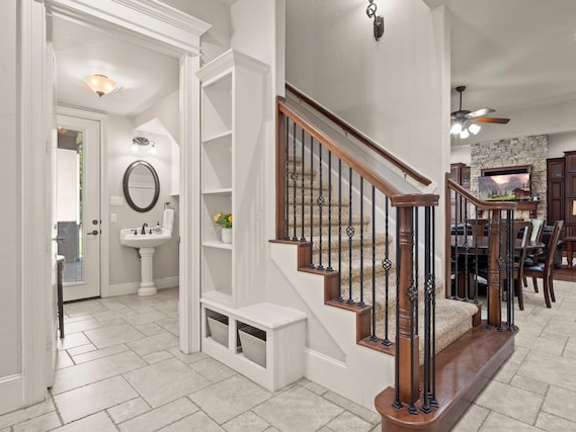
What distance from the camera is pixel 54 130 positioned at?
2443mm

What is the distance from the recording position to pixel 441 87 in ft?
10.4

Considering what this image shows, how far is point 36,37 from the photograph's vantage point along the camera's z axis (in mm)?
2061

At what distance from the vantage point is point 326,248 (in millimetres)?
2871

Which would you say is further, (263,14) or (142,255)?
(142,255)

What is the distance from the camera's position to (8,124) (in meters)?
1.99

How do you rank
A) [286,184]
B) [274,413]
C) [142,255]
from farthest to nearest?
[142,255] → [286,184] → [274,413]

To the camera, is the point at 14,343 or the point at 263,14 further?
the point at 263,14

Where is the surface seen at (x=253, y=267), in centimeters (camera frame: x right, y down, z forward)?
(-26, 39, 258)

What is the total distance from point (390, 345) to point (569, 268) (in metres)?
6.85

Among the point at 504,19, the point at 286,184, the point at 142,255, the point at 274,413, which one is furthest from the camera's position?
the point at 142,255

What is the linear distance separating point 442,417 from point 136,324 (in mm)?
2999

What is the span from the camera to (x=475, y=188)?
971cm

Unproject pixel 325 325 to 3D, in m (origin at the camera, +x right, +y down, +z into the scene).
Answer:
(0.24, 0.70, 2.18)

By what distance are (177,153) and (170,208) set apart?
0.88 m

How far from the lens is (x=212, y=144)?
2.85 m

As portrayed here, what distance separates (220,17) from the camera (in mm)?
2936

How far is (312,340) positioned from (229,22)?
2701mm

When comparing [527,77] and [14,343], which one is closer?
[14,343]

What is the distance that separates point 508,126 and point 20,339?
875 cm

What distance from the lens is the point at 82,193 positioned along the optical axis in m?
4.63

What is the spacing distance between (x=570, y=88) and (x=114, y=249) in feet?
26.3

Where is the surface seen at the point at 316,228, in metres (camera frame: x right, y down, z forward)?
(0.27, 0.12, 3.29)
